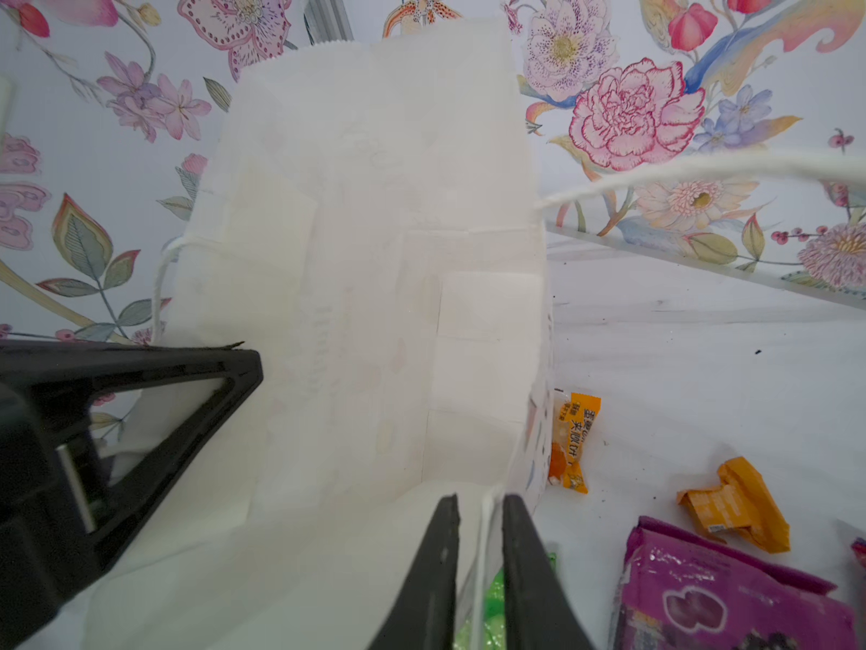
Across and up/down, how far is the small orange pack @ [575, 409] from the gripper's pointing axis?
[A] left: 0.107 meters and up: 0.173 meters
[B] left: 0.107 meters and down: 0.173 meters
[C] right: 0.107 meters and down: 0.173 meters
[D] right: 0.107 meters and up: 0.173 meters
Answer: [C] right: 0.107 meters and down: 0.173 meters
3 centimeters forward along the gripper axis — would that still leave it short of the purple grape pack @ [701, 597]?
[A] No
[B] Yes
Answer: [B] Yes
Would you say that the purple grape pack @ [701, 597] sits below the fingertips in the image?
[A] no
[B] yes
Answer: [B] yes
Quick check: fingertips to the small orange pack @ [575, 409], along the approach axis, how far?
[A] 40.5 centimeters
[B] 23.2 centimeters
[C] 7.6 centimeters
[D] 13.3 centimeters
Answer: [B] 23.2 centimeters
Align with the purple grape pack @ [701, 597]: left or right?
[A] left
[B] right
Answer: [B] right
